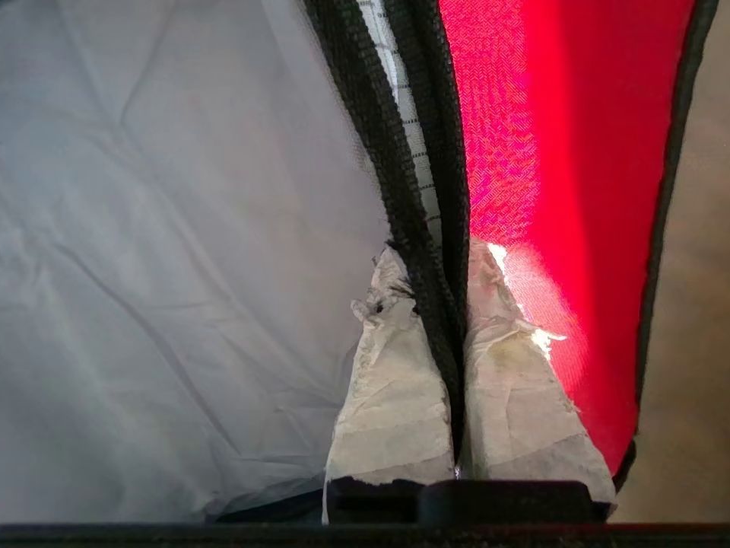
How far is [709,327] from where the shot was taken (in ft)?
0.769

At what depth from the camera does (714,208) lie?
21.6 cm

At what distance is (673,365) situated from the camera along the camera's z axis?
249 millimetres

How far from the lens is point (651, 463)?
26.9 cm

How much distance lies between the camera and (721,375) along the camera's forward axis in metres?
0.241

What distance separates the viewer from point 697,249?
0.737 ft

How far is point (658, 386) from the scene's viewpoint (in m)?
0.256

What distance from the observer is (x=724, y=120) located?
20.2 cm

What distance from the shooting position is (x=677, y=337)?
9.57 inches
